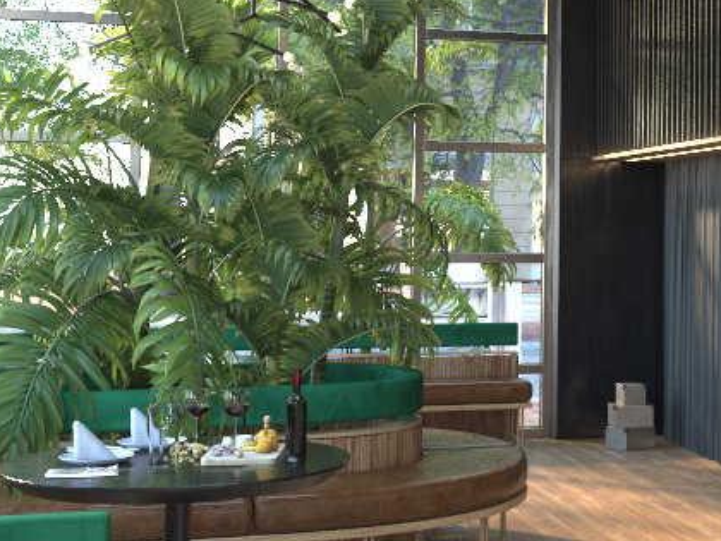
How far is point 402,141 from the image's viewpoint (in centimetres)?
1113

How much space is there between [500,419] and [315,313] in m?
1.52

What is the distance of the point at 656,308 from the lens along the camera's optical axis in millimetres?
11170

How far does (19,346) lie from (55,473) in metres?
1.64

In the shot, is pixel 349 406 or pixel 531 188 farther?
pixel 531 188

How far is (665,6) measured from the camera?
31.3 ft

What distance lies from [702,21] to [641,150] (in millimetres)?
1289

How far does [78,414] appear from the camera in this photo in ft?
21.6

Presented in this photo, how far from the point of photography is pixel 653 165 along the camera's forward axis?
11.1 meters

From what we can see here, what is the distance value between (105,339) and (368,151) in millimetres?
1458

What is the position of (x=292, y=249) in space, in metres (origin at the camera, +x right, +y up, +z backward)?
(-0.28, 0.09, -6.74)

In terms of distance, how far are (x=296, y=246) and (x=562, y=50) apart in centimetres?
439

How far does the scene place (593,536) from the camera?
24.9 ft

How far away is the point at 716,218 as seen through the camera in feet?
32.3

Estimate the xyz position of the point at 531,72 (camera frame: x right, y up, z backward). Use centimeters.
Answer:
(124, 146, -1124)

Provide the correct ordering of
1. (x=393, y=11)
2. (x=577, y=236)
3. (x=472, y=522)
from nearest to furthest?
1. (x=393, y=11)
2. (x=472, y=522)
3. (x=577, y=236)

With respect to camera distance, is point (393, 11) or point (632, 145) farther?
point (632, 145)

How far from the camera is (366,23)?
24.5 ft

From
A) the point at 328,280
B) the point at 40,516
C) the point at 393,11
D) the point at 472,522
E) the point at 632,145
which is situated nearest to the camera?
the point at 40,516

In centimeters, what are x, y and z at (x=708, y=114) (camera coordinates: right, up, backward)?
(202, 91, -876)

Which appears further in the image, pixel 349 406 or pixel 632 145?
pixel 632 145

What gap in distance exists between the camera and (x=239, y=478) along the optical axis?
192 inches

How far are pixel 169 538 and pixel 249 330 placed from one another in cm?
201
